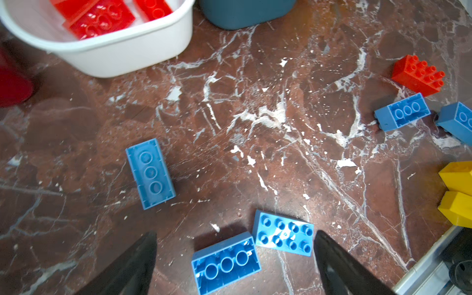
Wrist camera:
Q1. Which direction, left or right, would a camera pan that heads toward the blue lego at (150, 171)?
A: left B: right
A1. A: left

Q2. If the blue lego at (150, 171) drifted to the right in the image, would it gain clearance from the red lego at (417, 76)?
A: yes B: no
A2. B: no

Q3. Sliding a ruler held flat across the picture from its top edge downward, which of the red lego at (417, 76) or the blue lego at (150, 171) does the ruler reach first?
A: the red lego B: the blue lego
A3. A: the red lego

